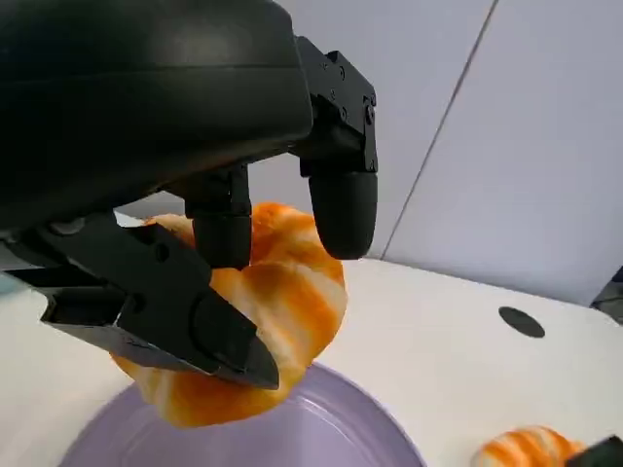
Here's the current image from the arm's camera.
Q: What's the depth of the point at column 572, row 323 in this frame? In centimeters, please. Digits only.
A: 51.0
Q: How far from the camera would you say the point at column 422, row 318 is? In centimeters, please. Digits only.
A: 41.7
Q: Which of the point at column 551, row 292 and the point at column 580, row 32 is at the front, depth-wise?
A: point at column 580, row 32
